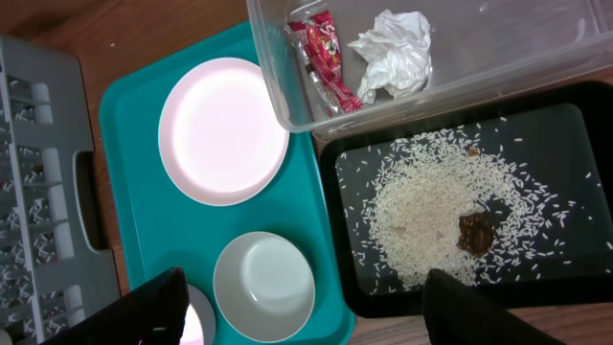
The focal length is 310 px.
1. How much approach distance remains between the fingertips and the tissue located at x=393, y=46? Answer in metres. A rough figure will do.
Around 0.25 metres to go.
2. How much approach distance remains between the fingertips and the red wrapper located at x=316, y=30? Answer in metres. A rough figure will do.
Around 0.32 metres to go.
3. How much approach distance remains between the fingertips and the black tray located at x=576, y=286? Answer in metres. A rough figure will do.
Around 0.15 metres to go.
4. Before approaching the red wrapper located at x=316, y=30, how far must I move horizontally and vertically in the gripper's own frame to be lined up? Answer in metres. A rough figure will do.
Shift 0.01 metres to the right and 0.07 metres up.
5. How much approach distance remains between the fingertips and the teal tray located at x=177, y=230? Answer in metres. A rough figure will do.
Around 0.28 metres to go.
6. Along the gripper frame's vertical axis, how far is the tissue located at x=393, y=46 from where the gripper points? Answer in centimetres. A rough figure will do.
The up/down offset of the tissue located at x=393, y=46 from the tool axis, in the gripper's frame, is 6 centimetres up.
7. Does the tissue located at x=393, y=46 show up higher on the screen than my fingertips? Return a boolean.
True.
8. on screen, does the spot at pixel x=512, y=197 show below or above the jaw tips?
The spot at pixel x=512, y=197 appears above the jaw tips in the photo.
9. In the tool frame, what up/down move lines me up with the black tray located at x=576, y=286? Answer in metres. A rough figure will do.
The up/down move of the end effector in its own frame that lines it up with the black tray located at x=576, y=286 is 0.15 metres down.
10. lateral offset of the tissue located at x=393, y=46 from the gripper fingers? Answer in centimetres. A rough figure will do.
About 8 centimetres to the right, I think.
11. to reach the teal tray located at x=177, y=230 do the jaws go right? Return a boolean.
false
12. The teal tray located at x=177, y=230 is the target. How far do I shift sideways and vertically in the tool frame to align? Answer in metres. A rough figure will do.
To center the teal tray located at x=177, y=230 on the tool axis, the gripper moves 0.18 metres to the left and 0.18 metres down.
